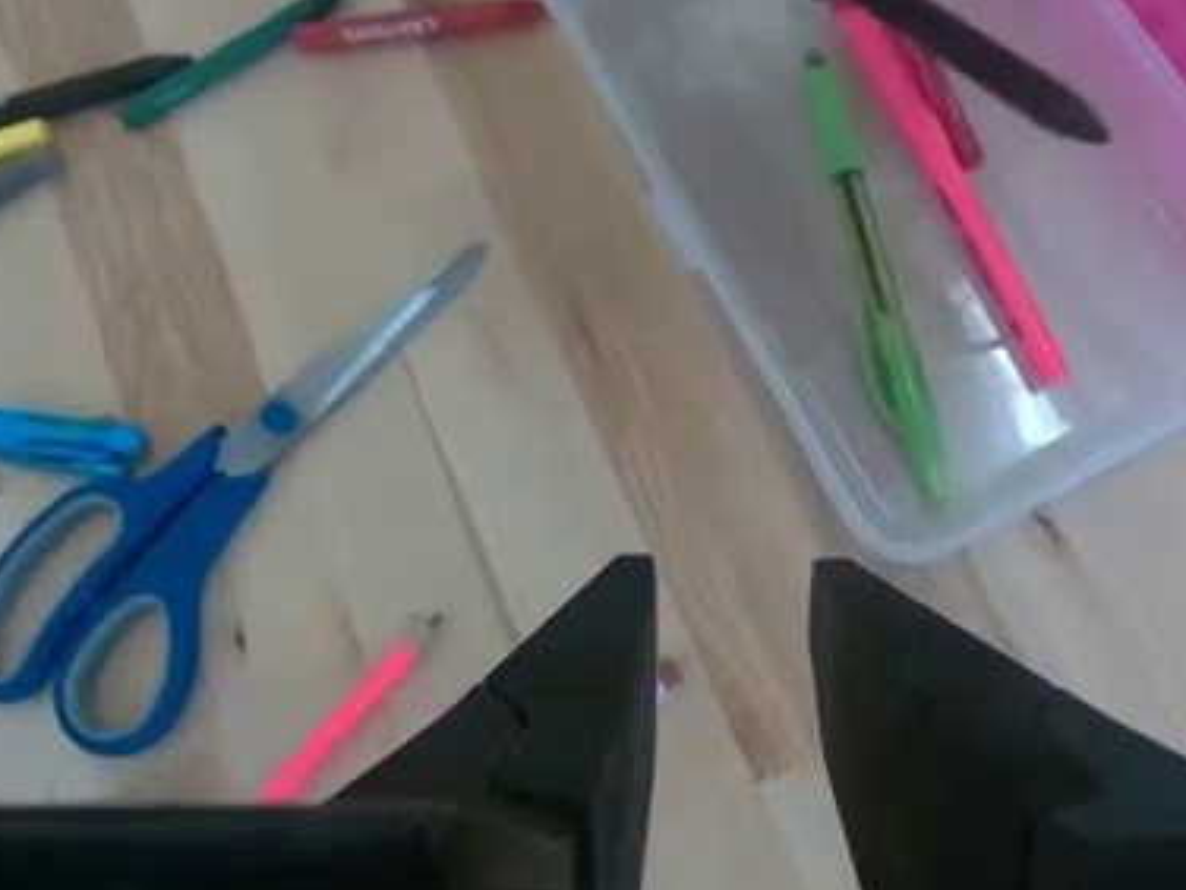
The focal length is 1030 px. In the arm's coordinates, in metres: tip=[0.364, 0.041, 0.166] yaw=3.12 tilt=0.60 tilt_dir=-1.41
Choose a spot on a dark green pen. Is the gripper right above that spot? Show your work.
Dark green pen: at (222, 52)
Spot straight below the gripper: (759, 640)
Offset right in the image ≈ -0.172 m
Offset up in the image ≈ 0.190 m
Image right, in the arm's axes = (cos(yaw), sin(yaw)) = (cos(3.12), sin(3.12)) = (-1.000, 0.022)
Image up, in the arm's axes = (-sin(yaw), cos(yaw)) = (-0.022, -1.000)
Move = offset right × image right + offset up × image up = -0.172 × (-1.000, 0.022) + 0.190 × (-0.022, -1.000) = (0.168, -0.194) m
New position = tip + move = (0.364, 0.041) + (0.168, -0.194) = (0.532, -0.153) m
Length of the move = √(0.168² + (-0.194)²) = 0.257 m
Lined up (within 0.02 m)? 0.257 ≥ 0.02, so no
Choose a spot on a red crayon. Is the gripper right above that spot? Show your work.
Red crayon: at (380, 29)
Spot straight below the gripper: (759, 640)
Offset right in the image ≈ -0.118 m
Offset up in the image ≈ 0.194 m
Image right, in the arm's axes = (cos(yaw), sin(yaw)) = (cos(3.12), sin(3.12)) = (-1.000, 0.022)
Image up, in the arm's axes = (-sin(yaw), cos(yaw)) = (-0.022, -1.000)
Move = offset right × image right + offset up × image up = -0.118 × (-1.000, 0.022) + 0.194 × (-0.022, -1.000) = (0.114, -0.197) m
New position = tip + move = (0.364, 0.041) + (0.114, -0.197) = (0.478, -0.156) m
Length of the move = √(0.114² + (-0.197)²) = 0.228 m
Lined up (within 0.02 m)? 0.228 ≥ 0.02, so no
